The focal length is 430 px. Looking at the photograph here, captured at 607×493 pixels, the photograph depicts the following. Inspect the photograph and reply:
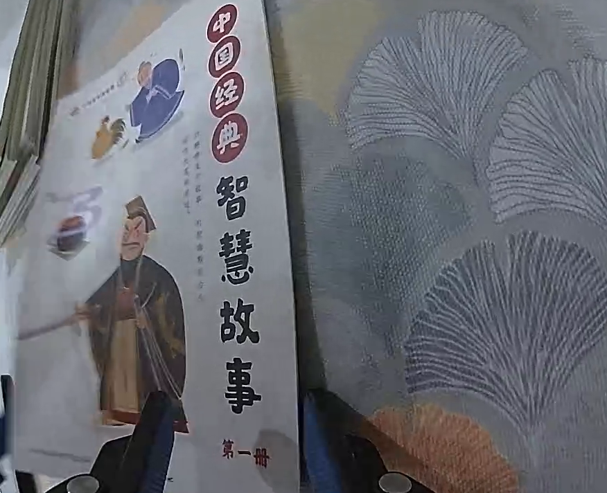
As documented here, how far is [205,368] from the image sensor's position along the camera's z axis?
13.9cm

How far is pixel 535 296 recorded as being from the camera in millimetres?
83

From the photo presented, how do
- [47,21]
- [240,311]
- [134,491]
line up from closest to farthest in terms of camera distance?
[134,491] → [240,311] → [47,21]

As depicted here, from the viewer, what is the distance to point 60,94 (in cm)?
25.7

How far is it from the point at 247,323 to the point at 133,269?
0.233ft

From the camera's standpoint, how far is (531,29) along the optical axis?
85 millimetres

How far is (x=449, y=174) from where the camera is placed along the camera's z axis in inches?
3.87

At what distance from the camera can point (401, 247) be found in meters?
0.104

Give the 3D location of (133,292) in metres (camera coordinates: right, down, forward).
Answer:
(-0.072, 0.019, 0.170)

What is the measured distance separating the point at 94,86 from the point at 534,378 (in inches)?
10.12

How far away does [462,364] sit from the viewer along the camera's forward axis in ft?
0.297

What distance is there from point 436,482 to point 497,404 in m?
0.025

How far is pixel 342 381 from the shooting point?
0.358 feet

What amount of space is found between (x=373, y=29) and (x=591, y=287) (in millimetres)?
90

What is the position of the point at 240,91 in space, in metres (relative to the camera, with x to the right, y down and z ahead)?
(-0.021, -0.056, 0.146)

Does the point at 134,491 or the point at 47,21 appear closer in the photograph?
the point at 134,491

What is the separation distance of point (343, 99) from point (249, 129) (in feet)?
0.120

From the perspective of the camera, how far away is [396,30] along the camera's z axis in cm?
11.0

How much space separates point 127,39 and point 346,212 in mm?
184

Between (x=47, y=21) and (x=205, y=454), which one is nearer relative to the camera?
(x=205, y=454)

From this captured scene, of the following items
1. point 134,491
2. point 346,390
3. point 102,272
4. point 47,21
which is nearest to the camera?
point 134,491

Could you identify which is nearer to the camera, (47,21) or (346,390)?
(346,390)

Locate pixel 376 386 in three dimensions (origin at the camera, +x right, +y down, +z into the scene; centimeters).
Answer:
(1.9, 3.5, 10.3)
